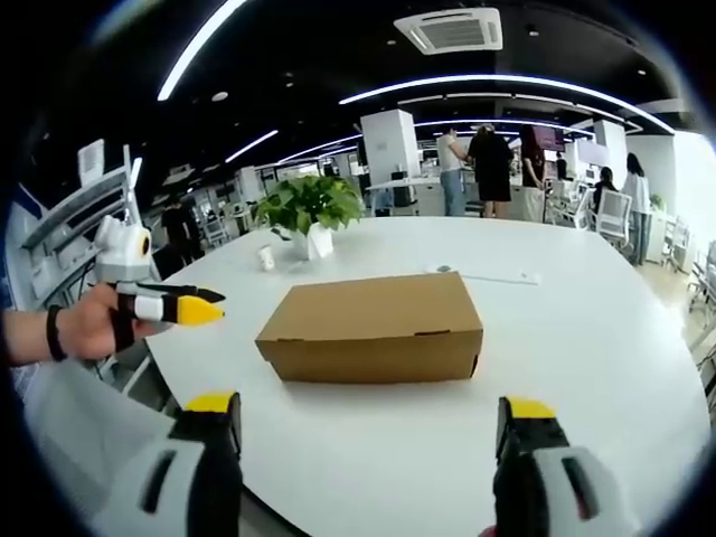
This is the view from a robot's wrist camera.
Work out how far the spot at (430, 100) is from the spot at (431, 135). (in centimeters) The actual distance between the spot at (430, 100) and the spot at (431, 135) is close to 134 cm.
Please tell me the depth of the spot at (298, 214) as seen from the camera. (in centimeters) The depth of the spot at (298, 214) is 70 cm.
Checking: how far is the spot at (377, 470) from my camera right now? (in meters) The camera sees the spot at (377, 470) at a depth of 0.20 m.
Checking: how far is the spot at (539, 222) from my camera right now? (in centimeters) The spot at (539, 222) is at a depth of 225 cm.
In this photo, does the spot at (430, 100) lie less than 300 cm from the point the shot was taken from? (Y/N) N
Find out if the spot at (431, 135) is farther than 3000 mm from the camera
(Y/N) Y
